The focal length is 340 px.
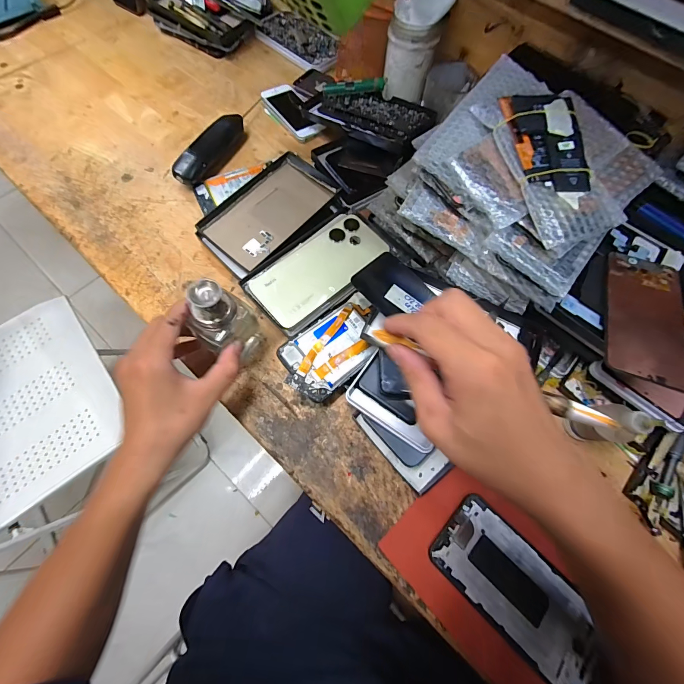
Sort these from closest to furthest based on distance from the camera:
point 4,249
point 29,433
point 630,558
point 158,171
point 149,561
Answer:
point 630,558
point 158,171
point 29,433
point 149,561
point 4,249

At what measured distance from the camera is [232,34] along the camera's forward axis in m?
0.559

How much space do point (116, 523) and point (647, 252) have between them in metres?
0.594

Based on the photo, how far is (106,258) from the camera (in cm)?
44.0

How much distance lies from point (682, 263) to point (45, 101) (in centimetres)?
92.3

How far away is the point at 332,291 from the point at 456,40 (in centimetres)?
41.6

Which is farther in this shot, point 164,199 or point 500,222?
point 164,199

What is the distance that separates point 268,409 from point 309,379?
6.0 centimetres

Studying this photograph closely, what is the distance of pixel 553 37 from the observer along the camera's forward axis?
400mm

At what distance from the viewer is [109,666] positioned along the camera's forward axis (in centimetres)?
77.8

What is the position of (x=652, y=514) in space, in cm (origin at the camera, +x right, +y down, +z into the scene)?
(29.9, 16.6, 33.3)

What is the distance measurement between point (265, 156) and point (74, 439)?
1.993 ft

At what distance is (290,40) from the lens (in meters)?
0.592

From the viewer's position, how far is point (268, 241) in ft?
1.435

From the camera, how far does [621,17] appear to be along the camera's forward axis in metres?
0.310

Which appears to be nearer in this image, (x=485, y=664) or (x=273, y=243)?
(x=485, y=664)

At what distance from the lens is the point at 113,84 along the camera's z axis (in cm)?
54.8

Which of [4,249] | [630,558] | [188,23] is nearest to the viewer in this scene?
[630,558]

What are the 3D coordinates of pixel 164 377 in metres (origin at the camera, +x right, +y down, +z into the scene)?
(-0.150, 0.029, 0.290)

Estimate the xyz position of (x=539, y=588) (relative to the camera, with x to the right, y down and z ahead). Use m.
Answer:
(0.178, 0.221, 0.315)

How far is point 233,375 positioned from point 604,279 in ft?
1.315

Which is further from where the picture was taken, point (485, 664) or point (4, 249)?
point (4, 249)

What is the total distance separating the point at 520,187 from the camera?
30.4cm
